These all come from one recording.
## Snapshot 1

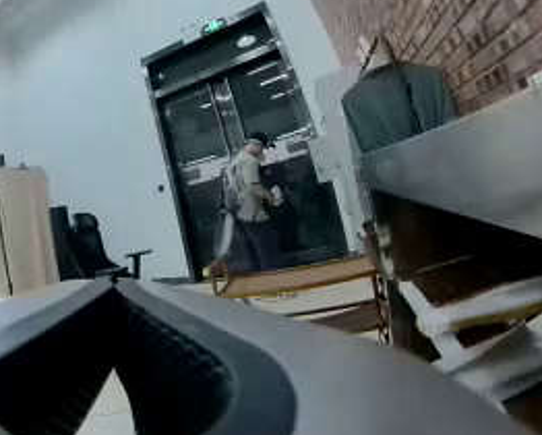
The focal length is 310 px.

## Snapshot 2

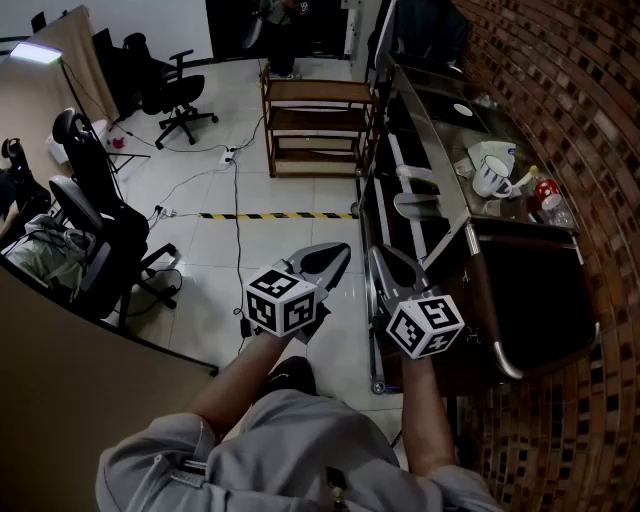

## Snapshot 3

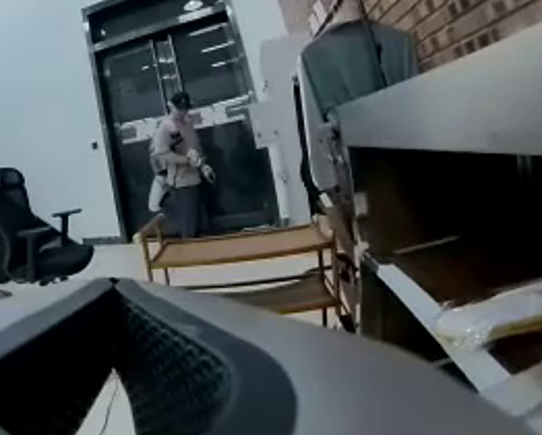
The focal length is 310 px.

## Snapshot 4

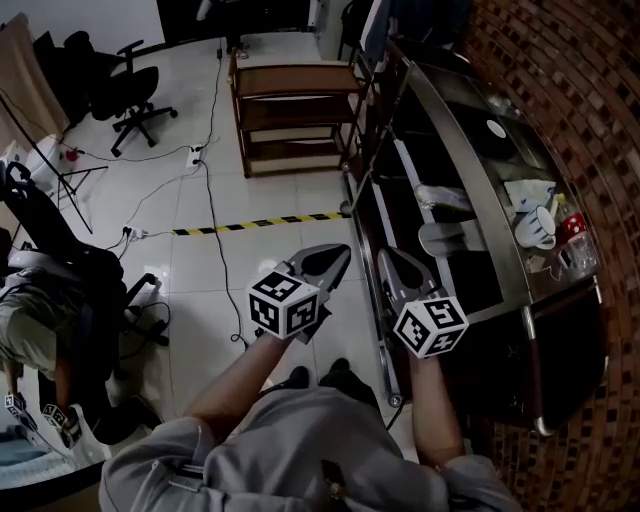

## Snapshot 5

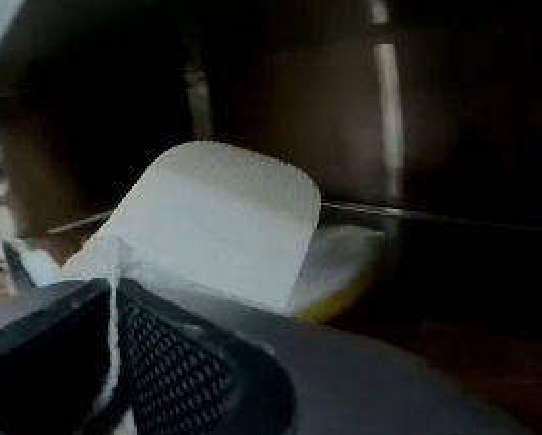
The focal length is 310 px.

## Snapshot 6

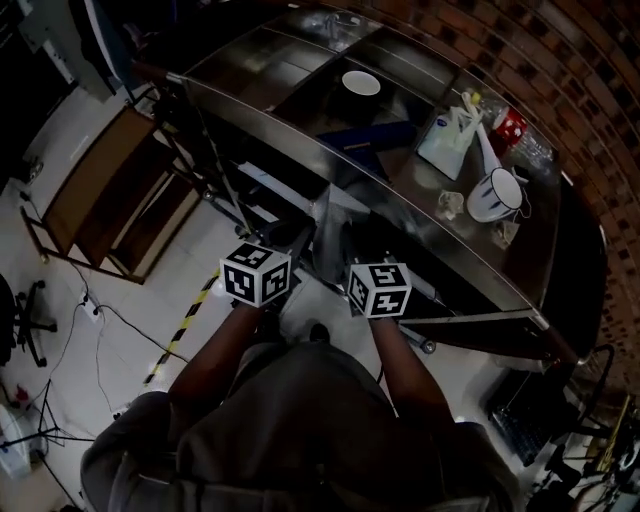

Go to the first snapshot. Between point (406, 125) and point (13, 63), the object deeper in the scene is point (13, 63).
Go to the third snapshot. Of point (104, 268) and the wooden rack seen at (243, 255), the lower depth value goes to the wooden rack seen at (243, 255).
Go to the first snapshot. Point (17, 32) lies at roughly 4.00 m from the camera.
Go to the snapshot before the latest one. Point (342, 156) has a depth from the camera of 0.50 m.
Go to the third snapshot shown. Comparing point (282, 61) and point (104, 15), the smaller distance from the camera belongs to point (282, 61).
